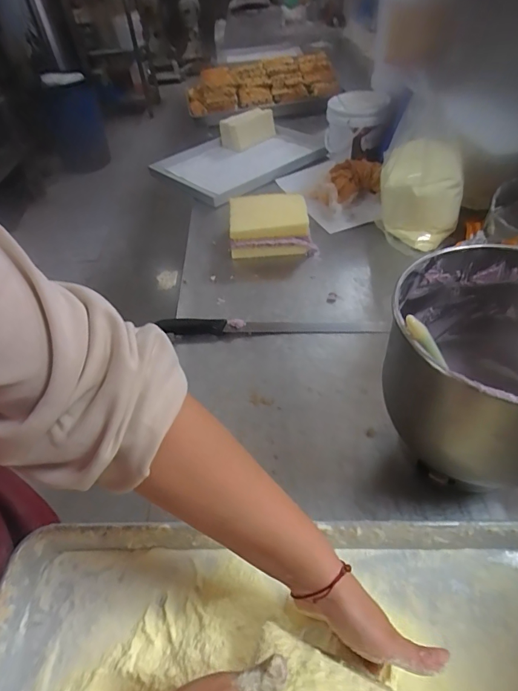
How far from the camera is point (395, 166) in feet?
2.443

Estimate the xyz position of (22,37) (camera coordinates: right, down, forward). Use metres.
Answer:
(-1.003, -1.303, 1.770)

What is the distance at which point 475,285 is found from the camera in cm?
48.5

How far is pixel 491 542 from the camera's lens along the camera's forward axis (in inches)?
17.15

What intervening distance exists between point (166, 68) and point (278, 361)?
7.345 feet

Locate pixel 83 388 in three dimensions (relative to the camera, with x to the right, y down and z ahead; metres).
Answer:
(-0.110, 0.027, 0.261)

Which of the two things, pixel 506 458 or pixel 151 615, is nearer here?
pixel 506 458

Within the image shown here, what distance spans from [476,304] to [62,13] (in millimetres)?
2156

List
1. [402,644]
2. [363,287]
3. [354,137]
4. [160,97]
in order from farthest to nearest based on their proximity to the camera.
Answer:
[160,97] > [354,137] > [363,287] > [402,644]

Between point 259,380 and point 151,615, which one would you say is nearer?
point 151,615

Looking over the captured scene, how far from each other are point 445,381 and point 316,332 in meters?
0.325

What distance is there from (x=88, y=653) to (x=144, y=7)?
255.3 centimetres

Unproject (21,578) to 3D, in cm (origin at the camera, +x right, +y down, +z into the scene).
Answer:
(-24.1, 23.6, 42.4)

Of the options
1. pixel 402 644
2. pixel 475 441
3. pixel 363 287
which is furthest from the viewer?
pixel 363 287

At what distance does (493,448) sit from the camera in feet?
1.176

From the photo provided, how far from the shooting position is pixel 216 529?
12.33 inches

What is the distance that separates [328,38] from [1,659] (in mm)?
1500

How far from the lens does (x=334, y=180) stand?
2.933ft

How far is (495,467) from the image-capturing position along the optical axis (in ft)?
1.254

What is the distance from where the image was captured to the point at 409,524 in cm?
42.0

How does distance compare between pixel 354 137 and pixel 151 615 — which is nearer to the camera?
pixel 151 615

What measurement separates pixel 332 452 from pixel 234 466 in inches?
10.07

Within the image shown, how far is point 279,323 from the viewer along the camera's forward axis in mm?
683
